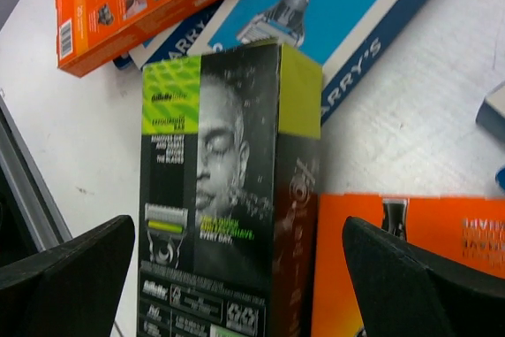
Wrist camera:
- Relative to the hand, does the orange pack near (476,233) fall on the left or right?
= right
- if the hand moves 0.078 m straight ahead, does it still fall short of the box near (231,118)
(yes/no)
= No.
- How far ahead of your fingertips is the orange pack near (476,233), counting only the way the gripper faces? Report lengths in m. Number only.
= 0.005
